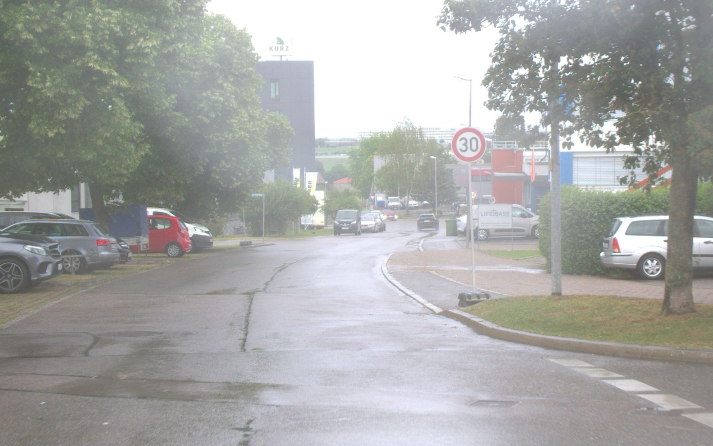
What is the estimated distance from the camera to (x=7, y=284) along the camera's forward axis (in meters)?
26.2

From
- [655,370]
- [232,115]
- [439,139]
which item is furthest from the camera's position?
[232,115]

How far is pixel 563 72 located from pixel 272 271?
19420 mm

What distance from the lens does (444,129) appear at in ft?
72.1

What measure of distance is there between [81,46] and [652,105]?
14.4 m

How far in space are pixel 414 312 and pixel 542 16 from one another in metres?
7.27

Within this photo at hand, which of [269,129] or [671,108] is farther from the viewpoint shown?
[269,129]

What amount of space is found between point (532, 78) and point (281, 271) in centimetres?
1878

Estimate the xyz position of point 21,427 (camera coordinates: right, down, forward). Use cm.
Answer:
(-235, 142, 923)

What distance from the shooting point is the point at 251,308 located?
21.8 meters

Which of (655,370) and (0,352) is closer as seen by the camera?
(655,370)

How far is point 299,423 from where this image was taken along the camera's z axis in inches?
360

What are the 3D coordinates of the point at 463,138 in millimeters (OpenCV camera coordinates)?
(1790, -1402, 22023)

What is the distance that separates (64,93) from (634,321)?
543 inches

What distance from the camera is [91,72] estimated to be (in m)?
26.5

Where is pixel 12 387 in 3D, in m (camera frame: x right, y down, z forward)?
(-2.97, 1.41, 11.34)

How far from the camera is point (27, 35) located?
88.1 ft

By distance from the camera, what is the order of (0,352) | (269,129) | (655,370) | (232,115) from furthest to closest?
(269,129) > (232,115) > (0,352) > (655,370)

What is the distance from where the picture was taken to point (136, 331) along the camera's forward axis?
17.5m

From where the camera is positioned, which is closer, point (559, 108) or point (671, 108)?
point (671, 108)

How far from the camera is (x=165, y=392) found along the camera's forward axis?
36.5 ft

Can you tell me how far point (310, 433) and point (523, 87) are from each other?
10282 millimetres

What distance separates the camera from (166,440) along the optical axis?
8.46m
